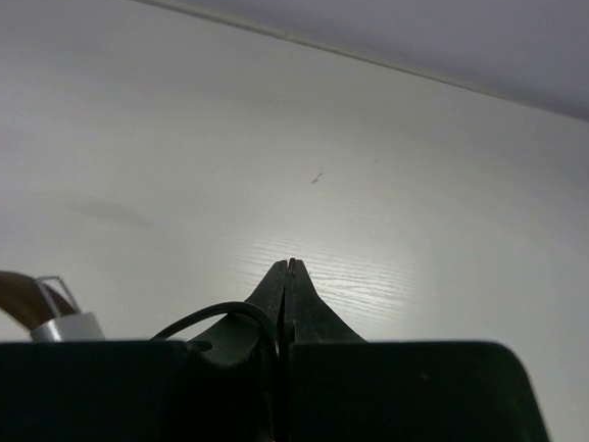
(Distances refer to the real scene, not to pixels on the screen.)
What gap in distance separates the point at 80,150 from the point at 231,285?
224 millimetres

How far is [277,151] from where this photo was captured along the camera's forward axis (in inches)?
18.93

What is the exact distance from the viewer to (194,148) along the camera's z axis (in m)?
0.466

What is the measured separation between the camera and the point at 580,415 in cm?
43.5

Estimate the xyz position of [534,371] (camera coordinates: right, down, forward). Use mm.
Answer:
(269, 168, 443)

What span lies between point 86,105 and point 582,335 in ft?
2.092

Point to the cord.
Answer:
(228, 311)

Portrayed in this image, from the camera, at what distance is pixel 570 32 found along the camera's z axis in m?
0.461

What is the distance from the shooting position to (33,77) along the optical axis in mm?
464

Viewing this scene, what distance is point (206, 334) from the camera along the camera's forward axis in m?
0.084

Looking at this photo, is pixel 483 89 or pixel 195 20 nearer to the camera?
pixel 195 20

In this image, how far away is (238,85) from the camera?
50.2cm

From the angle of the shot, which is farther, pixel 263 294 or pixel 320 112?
pixel 320 112

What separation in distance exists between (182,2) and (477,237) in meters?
0.490

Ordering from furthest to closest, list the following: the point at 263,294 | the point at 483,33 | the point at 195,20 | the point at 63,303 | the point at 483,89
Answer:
the point at 483,89 > the point at 195,20 > the point at 483,33 > the point at 63,303 > the point at 263,294

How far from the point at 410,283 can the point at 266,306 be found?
384 mm

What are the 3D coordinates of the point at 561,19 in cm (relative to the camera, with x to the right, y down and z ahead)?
(30.8, -23.1, 45.0)

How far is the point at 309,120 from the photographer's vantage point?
50.1 centimetres
